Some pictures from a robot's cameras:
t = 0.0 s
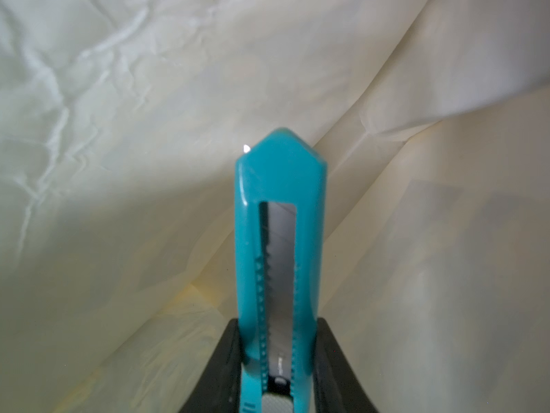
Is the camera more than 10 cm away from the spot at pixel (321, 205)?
No
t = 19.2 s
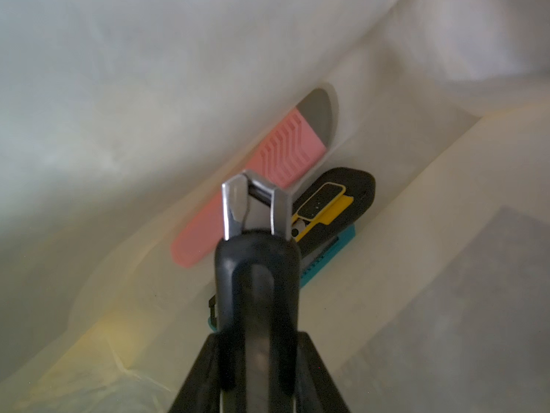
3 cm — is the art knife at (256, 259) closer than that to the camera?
No
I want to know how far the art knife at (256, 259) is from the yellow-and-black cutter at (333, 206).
11.5 cm
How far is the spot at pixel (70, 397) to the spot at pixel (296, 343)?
16.8 cm
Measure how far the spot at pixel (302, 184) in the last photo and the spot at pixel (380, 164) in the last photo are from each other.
5.6 cm
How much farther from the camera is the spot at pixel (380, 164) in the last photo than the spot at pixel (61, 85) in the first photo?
11.6 cm
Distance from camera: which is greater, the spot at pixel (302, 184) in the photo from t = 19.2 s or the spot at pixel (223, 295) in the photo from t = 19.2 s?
The spot at pixel (302, 184) in the photo from t = 19.2 s
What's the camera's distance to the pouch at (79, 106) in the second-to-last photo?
7.5 cm
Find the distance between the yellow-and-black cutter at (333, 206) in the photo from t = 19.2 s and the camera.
17.5 cm
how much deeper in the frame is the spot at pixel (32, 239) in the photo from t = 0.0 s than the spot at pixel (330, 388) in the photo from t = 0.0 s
3.3 cm
